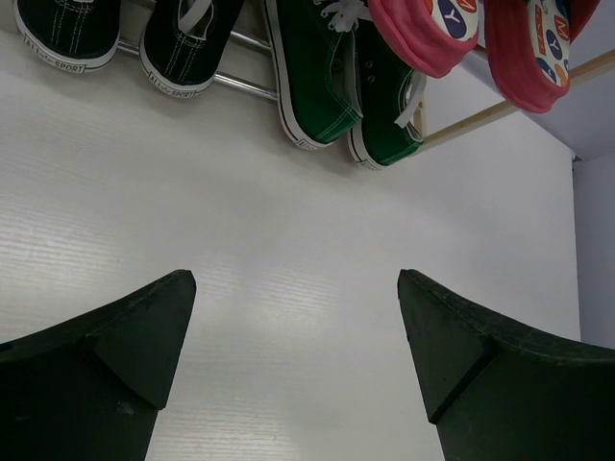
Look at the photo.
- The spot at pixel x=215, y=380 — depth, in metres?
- approx. 0.343 m
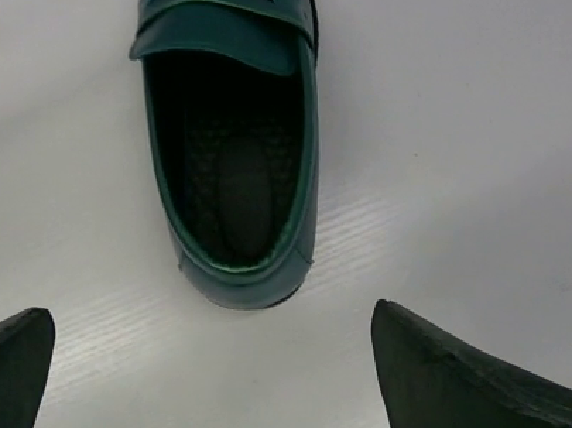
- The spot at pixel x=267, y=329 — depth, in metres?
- approx. 0.337 m
